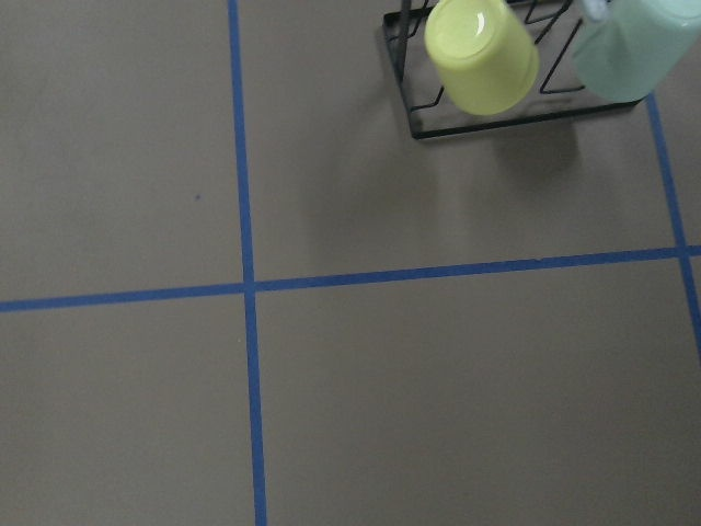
How far off is the pale mint green cup at (641, 49) from whoever took this picture (mm)? Number only.
=> 356
What's the range from the camera to pixel (561, 52) (mm)? Number only.
=> 477
At what distance from the camera does pixel (606, 82) appear (mm)? Number only.
=> 394
Tell me the distance between pixel (392, 507) and the pale mint green cup at (641, 49). Answer in mm. Number only.
=> 403
Could you work out the distance between pixel (43, 98) and pixel (411, 499) (mm)? Number only.
=> 501
Depth of pixel (611, 407) from the viewer (mm)? Number only.
=> 441
